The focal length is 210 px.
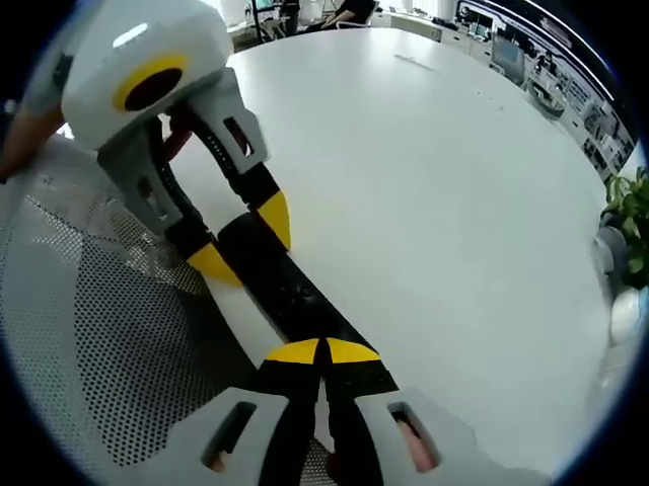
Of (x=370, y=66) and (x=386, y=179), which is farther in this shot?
(x=370, y=66)

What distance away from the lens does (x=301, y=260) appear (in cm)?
16.4

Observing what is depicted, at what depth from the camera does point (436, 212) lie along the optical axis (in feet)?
0.573

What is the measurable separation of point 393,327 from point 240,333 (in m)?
0.112

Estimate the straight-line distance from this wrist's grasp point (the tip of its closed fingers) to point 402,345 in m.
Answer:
0.049

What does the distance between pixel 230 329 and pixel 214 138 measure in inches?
5.19

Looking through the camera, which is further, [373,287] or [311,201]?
[311,201]

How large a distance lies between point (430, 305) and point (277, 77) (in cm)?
44.4

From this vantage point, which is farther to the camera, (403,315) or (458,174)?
(458,174)

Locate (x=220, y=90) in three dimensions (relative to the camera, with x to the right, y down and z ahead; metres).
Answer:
(-0.054, -0.081, 0.082)

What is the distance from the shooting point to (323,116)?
24.0 cm

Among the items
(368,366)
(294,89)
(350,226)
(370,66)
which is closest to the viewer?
(368,366)

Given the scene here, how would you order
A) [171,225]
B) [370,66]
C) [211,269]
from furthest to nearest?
[370,66] → [211,269] → [171,225]

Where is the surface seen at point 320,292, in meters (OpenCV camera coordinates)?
(-0.001, 0.035, 0.153)

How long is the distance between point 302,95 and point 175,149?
24.8 centimetres

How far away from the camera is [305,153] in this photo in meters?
0.211

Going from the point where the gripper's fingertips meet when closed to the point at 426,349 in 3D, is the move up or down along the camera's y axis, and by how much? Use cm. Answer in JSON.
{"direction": "down", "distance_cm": 2.3}

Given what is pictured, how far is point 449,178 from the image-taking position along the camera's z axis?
0.625 ft

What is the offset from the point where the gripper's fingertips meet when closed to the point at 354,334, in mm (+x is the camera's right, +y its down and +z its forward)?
(10, 6, 5)

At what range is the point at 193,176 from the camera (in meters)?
0.213

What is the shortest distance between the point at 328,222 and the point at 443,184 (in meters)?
0.127

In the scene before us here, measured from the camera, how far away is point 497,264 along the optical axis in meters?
0.150

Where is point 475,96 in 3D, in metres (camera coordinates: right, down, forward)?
(0.328, -0.317, 0.287)

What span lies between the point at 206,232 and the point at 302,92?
28.1 centimetres

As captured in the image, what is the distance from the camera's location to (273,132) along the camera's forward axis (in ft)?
0.763

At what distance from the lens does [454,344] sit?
12.8 cm

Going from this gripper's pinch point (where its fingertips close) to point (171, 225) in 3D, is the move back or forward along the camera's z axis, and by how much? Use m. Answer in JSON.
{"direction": "back", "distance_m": 0.020}
